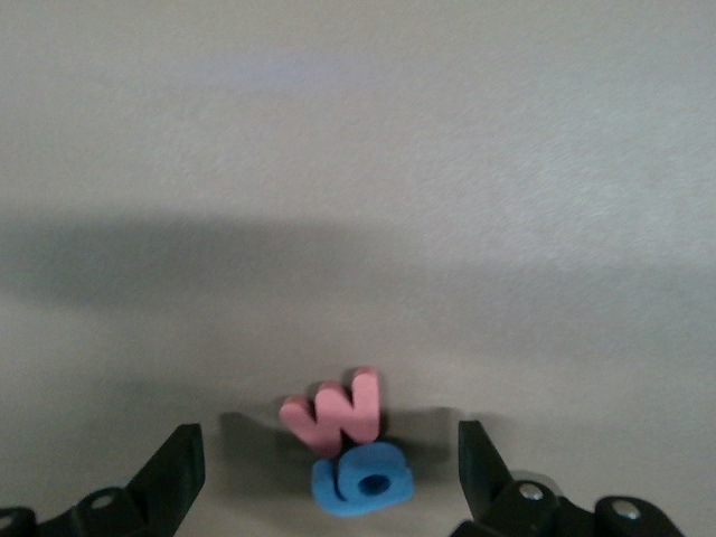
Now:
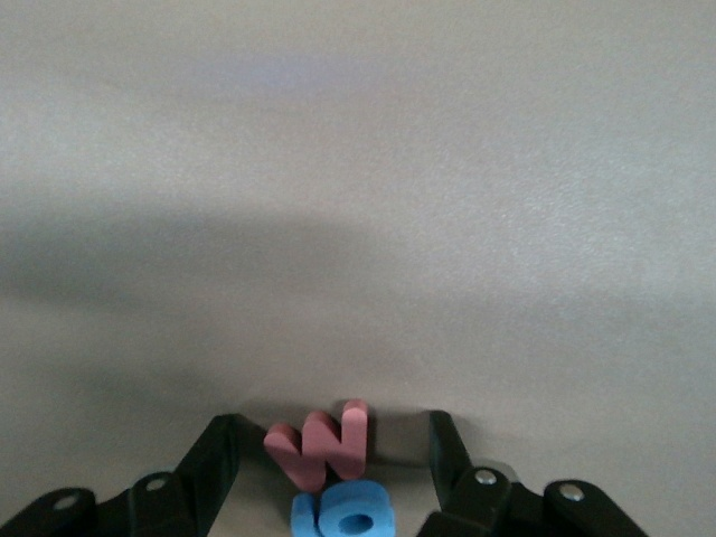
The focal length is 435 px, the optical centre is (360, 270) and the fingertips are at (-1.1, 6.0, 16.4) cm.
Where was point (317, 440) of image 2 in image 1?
[330, 407]
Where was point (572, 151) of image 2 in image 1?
[557, 105]
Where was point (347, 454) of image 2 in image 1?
[360, 419]
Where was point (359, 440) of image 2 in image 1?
[372, 404]
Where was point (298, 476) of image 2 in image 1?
[314, 442]
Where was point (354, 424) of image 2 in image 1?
[365, 390]
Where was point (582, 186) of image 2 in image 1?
[570, 138]
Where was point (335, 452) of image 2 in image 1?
[348, 418]
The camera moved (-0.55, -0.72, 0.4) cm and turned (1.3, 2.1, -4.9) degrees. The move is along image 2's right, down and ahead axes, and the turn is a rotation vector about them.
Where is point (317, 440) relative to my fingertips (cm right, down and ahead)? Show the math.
In image 1: (330, 407)
Lens distortion: small
Without the rotation = (330, 407) rotated by (-1.3, -2.1, 4.9) degrees = (302, 415)
Shift in y = 415 - 440 = -25 px
Pixels from centre = 415 - 270 = 145 px
Depth = (focal length × move down - pixels from centre × move ahead) / shift = (435 × (-0.72) - 145 × 0.4) / (-25) = (-313.2 - 58) / (-25) = -371.2 / (-25) = 14.8 cm
Right of the camera = (x - centre x) × depth / focal length = (317 - 360) × 14.8 / 435 = -1.5 cm
Down from the camera = (y - centre y) × depth / focal length = (440 - 270) × 14.8 / 435 = 5.8 cm
From the fingertips = (right, down, depth) - fingertips = (-1.5, 5.8, 14.8) - (-1.1, 6.0, 16.4) = (-0.4, -0.2, -1.6) cm
Would closing now pinch that exact spot? yes
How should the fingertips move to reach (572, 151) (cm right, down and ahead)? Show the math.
In image 1: (557, 105)
Lens distortion: small
Without the rotation = (557, 105) rotated by (-1.3, -2.1, 4.9) degrees = (549, 135)
Shift in x = 549 - 572 = -23 px
Pixels from centre = 549 - 360 = 189 px
Depth = (focal length × move right - pixels from centre × move ahead) / shift = (435 × (-0.55) - 189 × 0.4) / (-23) = (-239.25 - 75.6) / (-23) = -314.85 / (-23) = 13.7 cm
Right of the camera = (x - centre x) × depth / focal length = (572 - 360) × 13.7 / 435 = 6.7 cm
Down from the camera = (y - centre y) × depth / focal length = (151 - 270) × 13.7 / 435 = -3.7 cm
From the fingertips = (right, down, depth) - fingertips = (6.7, -3.7, 13.7) - (-1.1, 6.0, 16.4) = (7.8, -9.7, -2.7) cm
Would closing now pinch that exact spot? no
